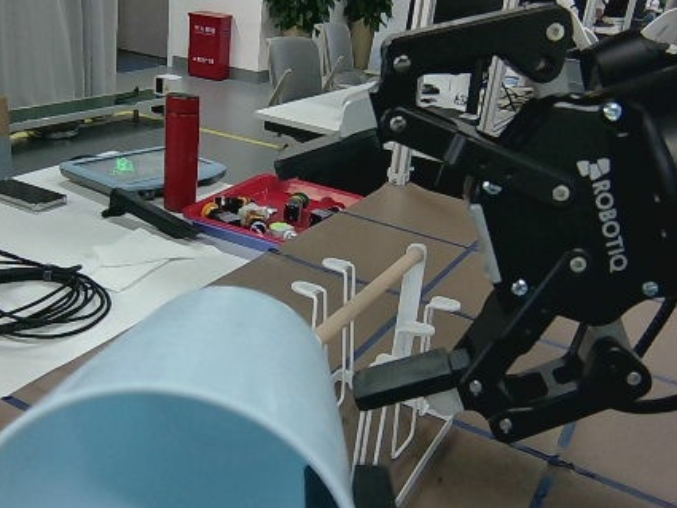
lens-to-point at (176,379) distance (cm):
13.2
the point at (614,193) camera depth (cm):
22.8
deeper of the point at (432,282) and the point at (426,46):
point at (432,282)
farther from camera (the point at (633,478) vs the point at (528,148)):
point at (633,478)
